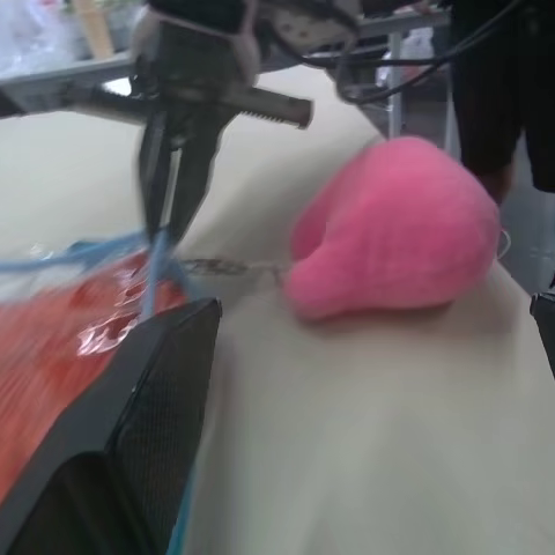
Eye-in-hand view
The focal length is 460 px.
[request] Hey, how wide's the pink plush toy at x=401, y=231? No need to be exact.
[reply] My estimate is 7 cm.
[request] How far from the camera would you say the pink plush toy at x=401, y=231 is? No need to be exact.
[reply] Roughly 18 cm.
